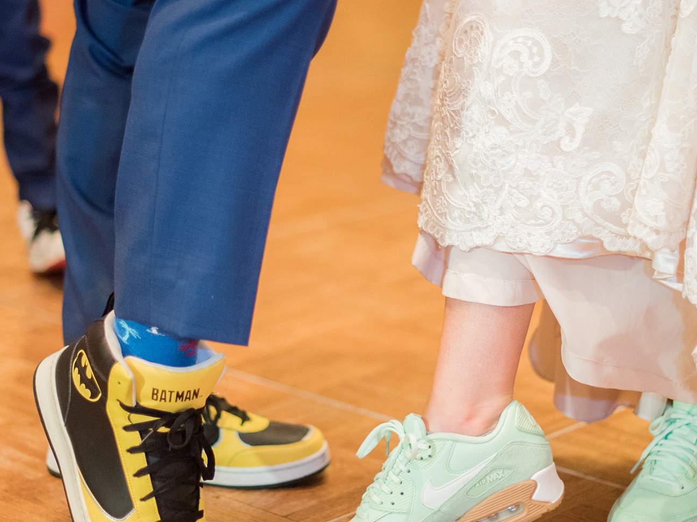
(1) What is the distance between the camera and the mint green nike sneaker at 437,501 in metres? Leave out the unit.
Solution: 1.78
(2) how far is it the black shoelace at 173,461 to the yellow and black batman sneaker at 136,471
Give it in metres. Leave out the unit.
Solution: 0.03
